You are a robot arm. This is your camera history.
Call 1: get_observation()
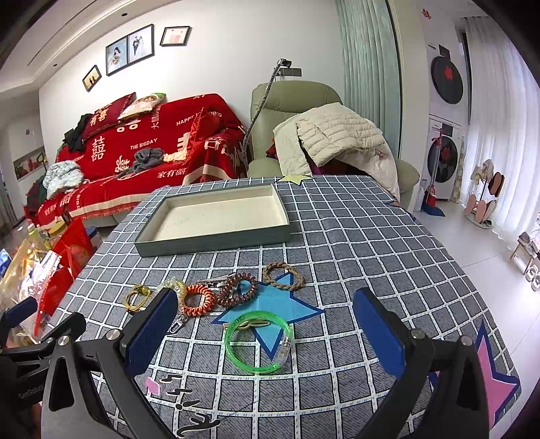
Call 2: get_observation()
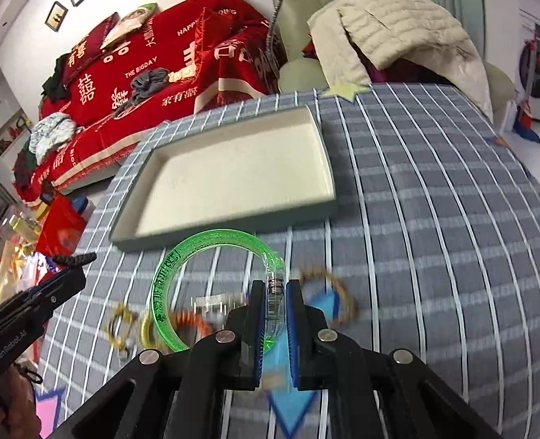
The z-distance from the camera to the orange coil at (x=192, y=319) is 21 cm.
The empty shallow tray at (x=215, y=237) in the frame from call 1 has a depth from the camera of 34 cm.
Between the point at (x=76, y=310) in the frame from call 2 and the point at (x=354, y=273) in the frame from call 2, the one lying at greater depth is the point at (x=76, y=310) in the frame from call 2.
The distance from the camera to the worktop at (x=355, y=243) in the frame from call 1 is 35 cm.
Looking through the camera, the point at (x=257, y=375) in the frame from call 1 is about 18 cm away.
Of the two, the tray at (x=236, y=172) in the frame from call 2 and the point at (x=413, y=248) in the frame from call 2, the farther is the tray at (x=236, y=172) in the frame from call 2.
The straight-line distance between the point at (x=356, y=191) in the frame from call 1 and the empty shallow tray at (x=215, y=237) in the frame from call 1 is 42 cm.
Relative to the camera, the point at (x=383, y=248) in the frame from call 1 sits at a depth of 33 cm.
